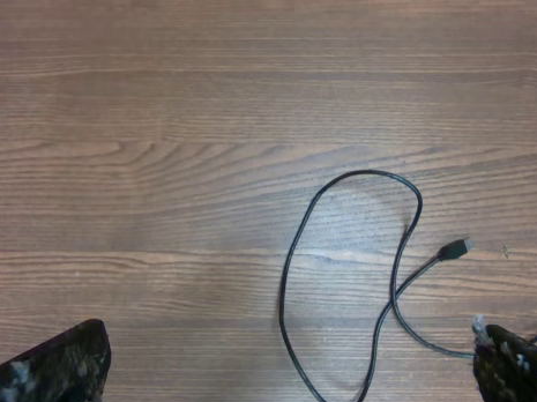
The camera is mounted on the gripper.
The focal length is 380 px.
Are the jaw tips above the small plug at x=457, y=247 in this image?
No.
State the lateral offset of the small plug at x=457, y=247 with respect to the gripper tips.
It comes to 18.0 cm right.
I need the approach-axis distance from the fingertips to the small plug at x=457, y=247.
Around 28.4 cm to go.
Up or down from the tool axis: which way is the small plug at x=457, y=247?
Move the gripper down.
